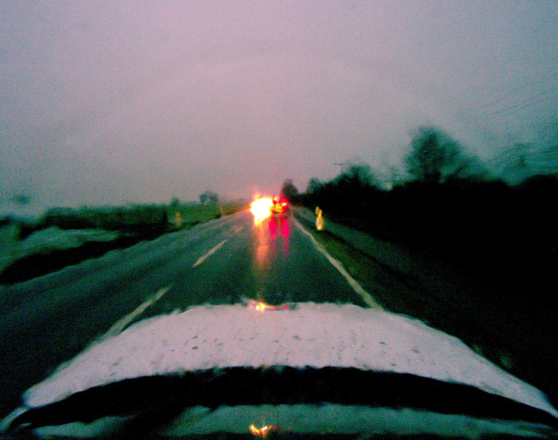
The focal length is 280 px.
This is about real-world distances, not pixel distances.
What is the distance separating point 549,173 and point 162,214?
24570 millimetres

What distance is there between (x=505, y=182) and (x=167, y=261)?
375 inches

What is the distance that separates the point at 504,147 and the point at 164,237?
1323 cm

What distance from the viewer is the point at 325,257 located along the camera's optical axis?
7.63m

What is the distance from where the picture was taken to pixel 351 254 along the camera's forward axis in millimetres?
8250

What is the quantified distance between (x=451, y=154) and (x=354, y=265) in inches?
566

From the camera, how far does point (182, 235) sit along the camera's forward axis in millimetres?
17718

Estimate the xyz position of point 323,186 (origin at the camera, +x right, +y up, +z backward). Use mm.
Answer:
(5483, 4153, -34349)

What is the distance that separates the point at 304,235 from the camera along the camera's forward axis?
1202cm

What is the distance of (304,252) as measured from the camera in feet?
26.3

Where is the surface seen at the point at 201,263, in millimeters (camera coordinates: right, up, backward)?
(-1988, -1063, -7062)

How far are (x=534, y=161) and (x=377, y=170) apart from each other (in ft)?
39.1

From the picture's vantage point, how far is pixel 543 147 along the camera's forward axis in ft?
19.3

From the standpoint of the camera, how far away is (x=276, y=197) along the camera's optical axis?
80.3 ft

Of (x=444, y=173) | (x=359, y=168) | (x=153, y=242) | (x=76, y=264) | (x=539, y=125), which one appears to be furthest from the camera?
(x=359, y=168)

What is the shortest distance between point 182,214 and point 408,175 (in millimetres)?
15582

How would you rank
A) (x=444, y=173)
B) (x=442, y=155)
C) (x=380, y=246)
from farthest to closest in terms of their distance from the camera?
(x=444, y=173), (x=442, y=155), (x=380, y=246)

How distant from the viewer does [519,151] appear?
7.91 meters

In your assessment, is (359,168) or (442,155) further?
(359,168)

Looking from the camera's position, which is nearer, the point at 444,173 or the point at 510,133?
the point at 510,133

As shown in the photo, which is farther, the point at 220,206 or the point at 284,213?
the point at 220,206

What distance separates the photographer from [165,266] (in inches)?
262

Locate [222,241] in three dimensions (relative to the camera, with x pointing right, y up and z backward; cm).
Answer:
(-210, -78, -1029)
